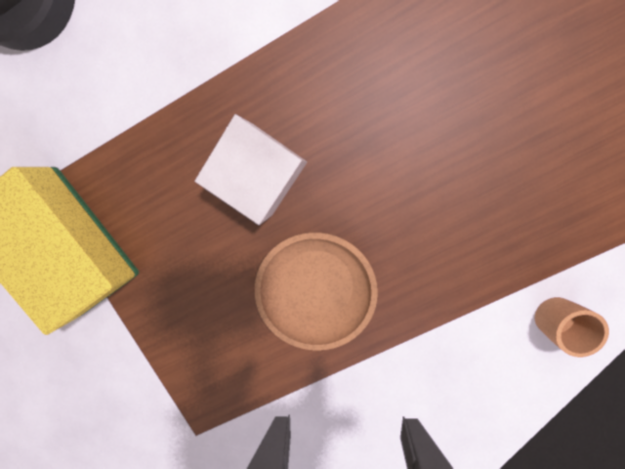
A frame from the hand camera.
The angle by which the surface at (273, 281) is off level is 36°.
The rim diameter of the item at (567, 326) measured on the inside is 3 centimetres.
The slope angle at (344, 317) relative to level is 34°.
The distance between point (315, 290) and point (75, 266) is 17 centimetres.
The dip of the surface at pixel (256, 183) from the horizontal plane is 0°.
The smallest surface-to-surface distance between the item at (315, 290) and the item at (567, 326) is 12 centimetres.
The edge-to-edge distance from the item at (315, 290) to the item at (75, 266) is 10 centimetres.
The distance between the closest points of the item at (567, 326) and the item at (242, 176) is 21 centimetres.
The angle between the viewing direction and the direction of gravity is 11°.
